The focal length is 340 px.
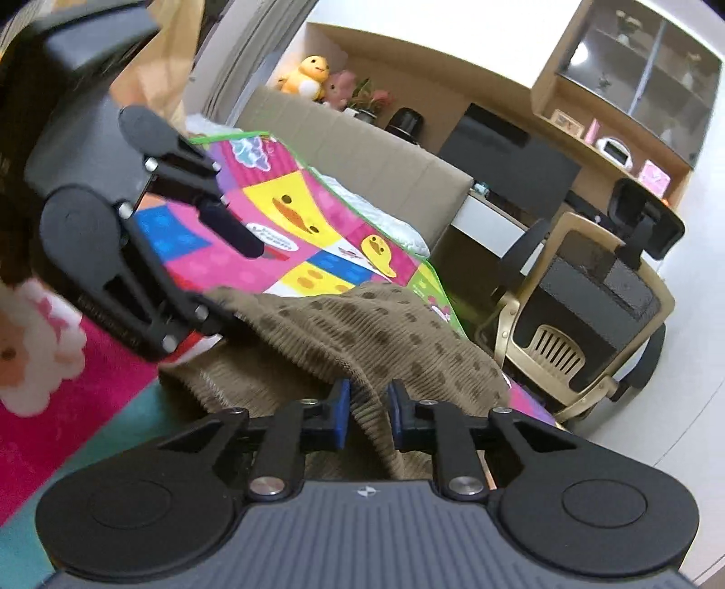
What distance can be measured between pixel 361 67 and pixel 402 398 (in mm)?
2391

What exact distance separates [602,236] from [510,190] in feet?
2.834

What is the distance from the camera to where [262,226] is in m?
0.511

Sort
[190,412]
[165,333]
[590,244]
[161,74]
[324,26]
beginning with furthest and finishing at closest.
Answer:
[324,26], [590,244], [161,74], [190,412], [165,333]

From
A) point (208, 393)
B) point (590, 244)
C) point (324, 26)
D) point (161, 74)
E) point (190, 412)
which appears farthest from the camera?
point (324, 26)

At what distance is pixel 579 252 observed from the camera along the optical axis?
2.685 feet

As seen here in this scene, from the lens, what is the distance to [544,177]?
1446mm

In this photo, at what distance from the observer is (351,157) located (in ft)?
4.711

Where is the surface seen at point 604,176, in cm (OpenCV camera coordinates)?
(128.1, -71.1, 137.6)

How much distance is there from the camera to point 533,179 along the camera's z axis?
1466mm

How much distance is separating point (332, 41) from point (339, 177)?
120.2 centimetres

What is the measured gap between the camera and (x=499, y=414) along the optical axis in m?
0.087

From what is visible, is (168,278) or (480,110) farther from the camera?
(480,110)

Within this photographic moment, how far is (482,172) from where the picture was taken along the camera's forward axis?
1.546 m

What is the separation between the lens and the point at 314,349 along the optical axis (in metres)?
0.153

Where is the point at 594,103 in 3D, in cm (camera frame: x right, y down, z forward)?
(119.0, -107.3, 120.6)

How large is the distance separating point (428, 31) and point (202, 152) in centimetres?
176.4

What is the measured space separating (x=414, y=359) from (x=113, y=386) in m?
0.196

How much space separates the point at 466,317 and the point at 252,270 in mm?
1265

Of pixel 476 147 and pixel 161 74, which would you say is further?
pixel 476 147

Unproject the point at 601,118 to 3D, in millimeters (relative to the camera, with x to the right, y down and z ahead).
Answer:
(1271, -1033, 1265)

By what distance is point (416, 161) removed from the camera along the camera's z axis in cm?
132.3

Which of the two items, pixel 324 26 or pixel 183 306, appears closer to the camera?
pixel 183 306
